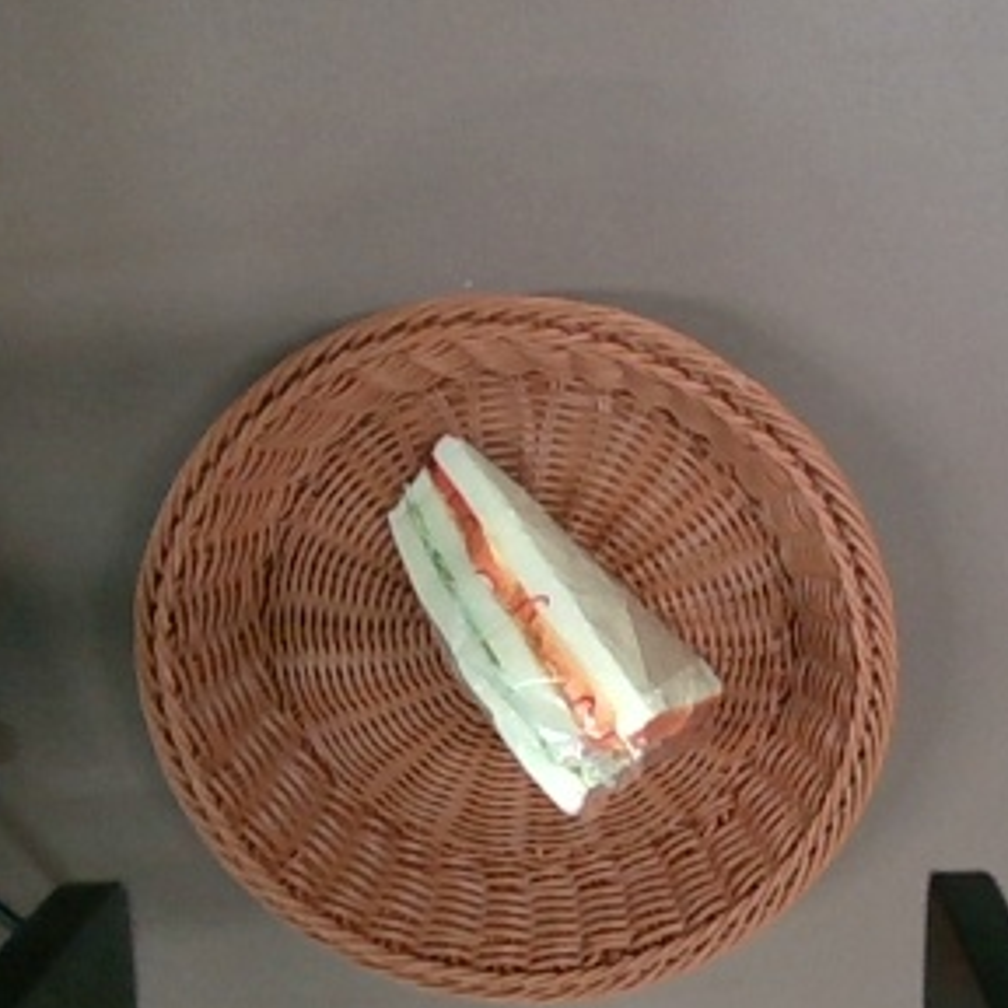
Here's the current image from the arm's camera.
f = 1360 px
Query: Please work out how wide the basket is.
[A] 0.624 m
[B] 0.427 m
[C] 0.292 m
[D] 0.912 m
Result: [C]
Query: Tell me the distance between the camera and the basket.
[A] 0.574 m
[B] 0.266 m
[C] 0.124 m
[D] 0.057 m
Result: [A]
